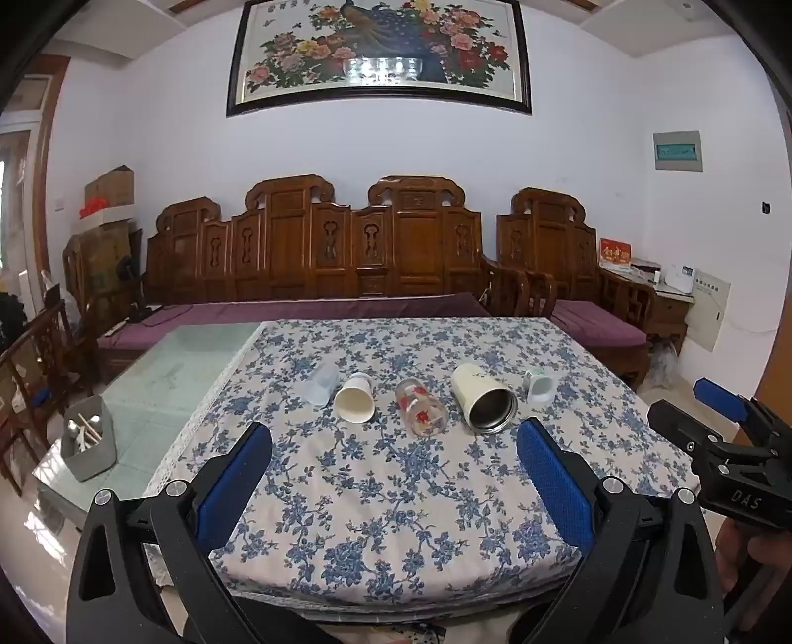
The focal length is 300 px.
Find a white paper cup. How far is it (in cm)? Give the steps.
Position in the image: (353, 403)
Endpoints: (334, 400), (372, 395)
Size in the image = sqrt((372 - 334)**2 + (400 - 395)**2) = 38 px
Physical size ~ 6.8 cm
Distance from the camera = focal length * physical size / size in the image = 300 * 6.8 / 38 = 53.7 cm
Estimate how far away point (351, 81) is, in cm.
124.6
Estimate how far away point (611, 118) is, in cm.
129.5
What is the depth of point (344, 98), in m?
1.298
